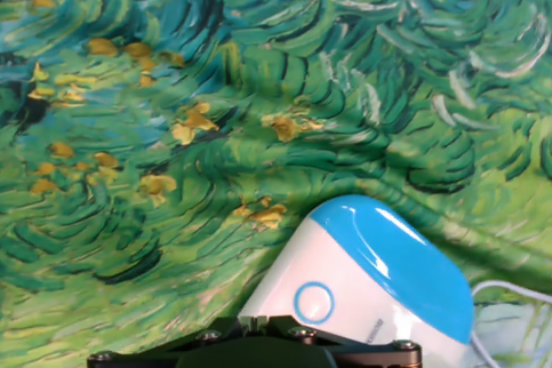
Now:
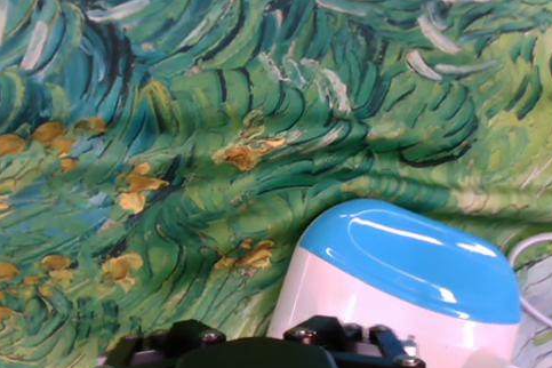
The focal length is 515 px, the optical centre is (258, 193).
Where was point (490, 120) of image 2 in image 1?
[484, 172]
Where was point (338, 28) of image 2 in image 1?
[387, 55]
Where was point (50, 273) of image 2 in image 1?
[100, 167]
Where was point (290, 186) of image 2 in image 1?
[314, 167]
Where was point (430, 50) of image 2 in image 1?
[452, 99]
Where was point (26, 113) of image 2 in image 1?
[124, 29]
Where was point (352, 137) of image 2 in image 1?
[375, 144]
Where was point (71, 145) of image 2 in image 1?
[154, 67]
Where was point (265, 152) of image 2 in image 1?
[304, 130]
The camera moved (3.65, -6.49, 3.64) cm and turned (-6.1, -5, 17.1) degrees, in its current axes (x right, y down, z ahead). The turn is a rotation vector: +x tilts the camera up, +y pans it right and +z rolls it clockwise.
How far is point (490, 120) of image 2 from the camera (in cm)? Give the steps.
In image 1: (484, 172)
Lens distortion: small
Without the rotation = (484, 172) rotated by (6.1, 5, -17.1) degrees = (518, 38)
Parallax in y = 38 - 120 = -82 px
Pixels from centre = 38 - 193 = -155 px
Depth = (focal length * move down - pixels from centre * move ahead) / parallax = (515 * (-6.49) - (-155) * 3.64) / (-82) = (-3342.35 - (-564.2)) / (-82) = -2778.15 / (-82) = 33.9 cm
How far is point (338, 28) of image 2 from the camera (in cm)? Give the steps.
In image 1: (387, 55)
Lens distortion: small
Without the rotation = (387, 55) rotated by (6.1, 5, -17.1) degrees = (383, -50)
Parallax in y = -50 - 28 = -78 px
Pixels from centre = -50 - 193 = -243 px
Depth = (focal length * move down - pixels from centre * move ahead) / parallax = (515 * (-6.49) - (-243) * 3.64) / (-78) = (-3342.35 - (-884.52)) / (-78) = -2457.83 / (-78) = 31.5 cm
